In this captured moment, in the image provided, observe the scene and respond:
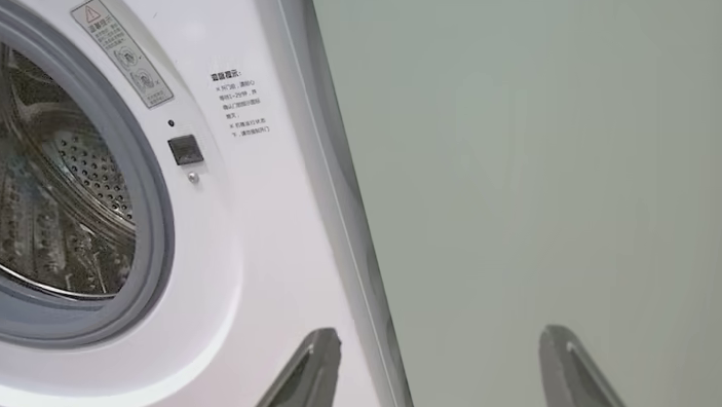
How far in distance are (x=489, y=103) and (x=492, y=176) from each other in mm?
58

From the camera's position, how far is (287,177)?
42.9cm

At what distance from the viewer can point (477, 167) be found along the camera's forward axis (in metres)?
0.418

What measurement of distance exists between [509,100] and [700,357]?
33.1 centimetres

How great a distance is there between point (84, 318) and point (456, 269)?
38.4cm

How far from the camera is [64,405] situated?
1.891 feet

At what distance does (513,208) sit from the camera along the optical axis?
425 mm

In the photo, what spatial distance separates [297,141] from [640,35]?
10.55 inches

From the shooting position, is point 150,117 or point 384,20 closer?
point 384,20

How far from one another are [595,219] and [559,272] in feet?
0.191

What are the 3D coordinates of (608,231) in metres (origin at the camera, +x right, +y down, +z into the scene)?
(0.217, 0.022, 0.420)

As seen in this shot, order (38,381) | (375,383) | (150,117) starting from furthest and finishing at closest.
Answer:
1. (38,381)
2. (375,383)
3. (150,117)

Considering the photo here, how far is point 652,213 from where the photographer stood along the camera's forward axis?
0.410 m

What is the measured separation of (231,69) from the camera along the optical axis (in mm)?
406

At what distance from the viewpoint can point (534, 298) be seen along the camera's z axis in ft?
1.484

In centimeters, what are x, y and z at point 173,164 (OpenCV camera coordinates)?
(-15.5, -2.9, 46.3)

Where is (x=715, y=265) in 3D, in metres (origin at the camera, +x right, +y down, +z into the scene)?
(0.325, 0.052, 0.417)

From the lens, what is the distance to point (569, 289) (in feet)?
1.456

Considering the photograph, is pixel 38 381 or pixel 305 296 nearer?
pixel 305 296

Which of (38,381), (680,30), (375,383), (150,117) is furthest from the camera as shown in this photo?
(38,381)

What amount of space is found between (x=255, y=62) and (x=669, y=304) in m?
0.416

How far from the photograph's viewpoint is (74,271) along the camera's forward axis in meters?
0.800

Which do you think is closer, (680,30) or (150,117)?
(680,30)
